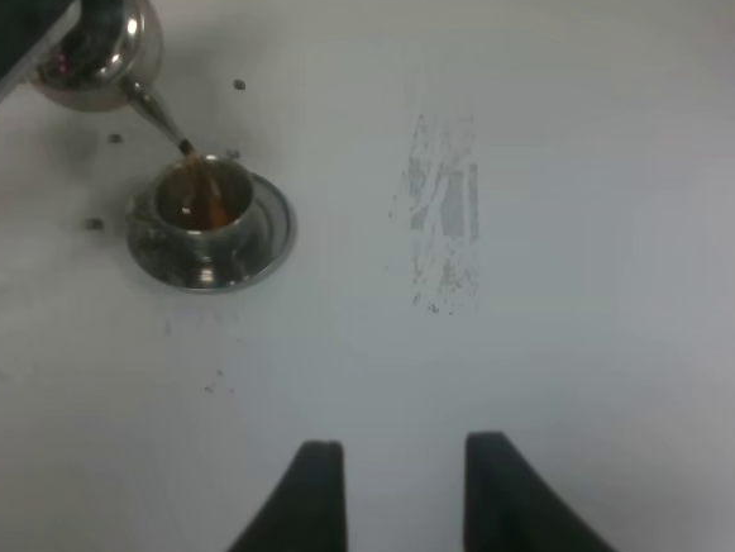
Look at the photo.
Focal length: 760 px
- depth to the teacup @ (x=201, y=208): 43.5 cm
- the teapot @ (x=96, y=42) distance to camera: 33.9 cm
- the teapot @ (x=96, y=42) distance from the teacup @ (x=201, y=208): 11.8 cm
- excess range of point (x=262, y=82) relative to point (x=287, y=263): 9.6 cm
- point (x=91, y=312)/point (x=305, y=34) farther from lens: Point (x=305, y=34)
